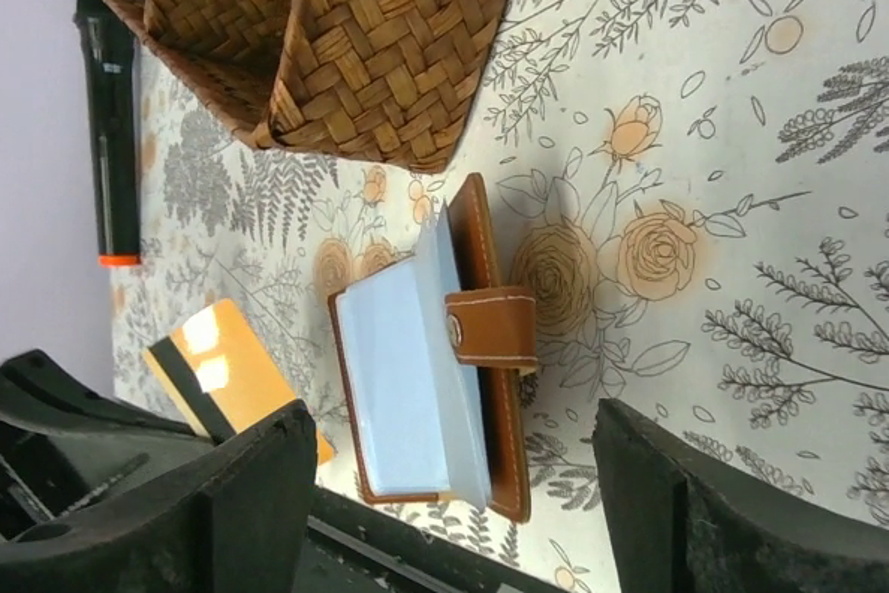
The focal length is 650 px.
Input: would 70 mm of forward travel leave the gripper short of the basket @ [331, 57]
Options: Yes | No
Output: Yes
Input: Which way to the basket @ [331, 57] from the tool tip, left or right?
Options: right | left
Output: left
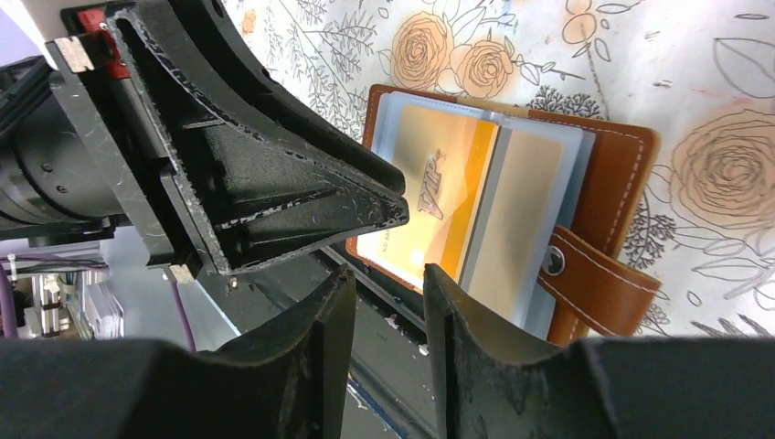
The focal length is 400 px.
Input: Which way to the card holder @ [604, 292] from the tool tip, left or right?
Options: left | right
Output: right
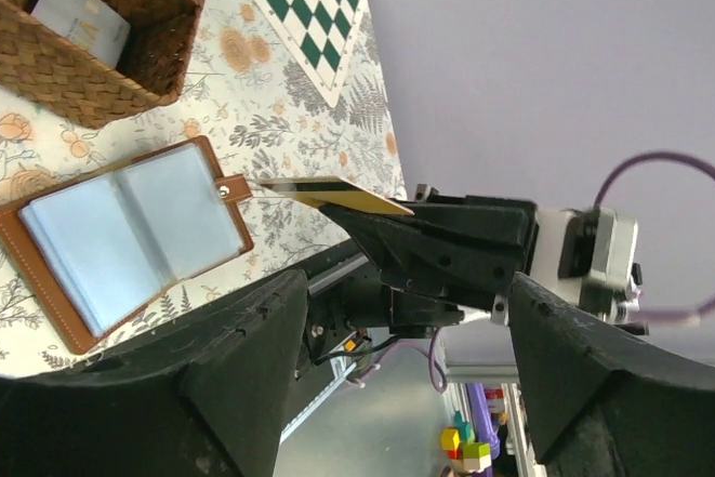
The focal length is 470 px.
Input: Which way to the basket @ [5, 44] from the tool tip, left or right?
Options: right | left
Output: left
